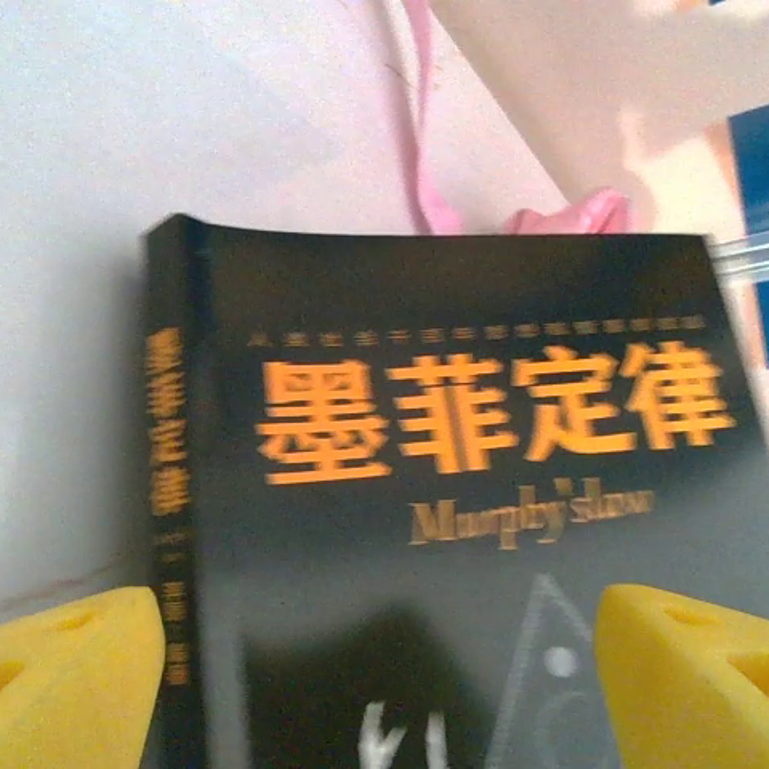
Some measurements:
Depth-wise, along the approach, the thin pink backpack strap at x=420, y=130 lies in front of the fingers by 25 cm.
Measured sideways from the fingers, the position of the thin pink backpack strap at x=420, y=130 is 2 cm right.
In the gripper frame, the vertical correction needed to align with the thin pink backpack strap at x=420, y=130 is 5 cm up.
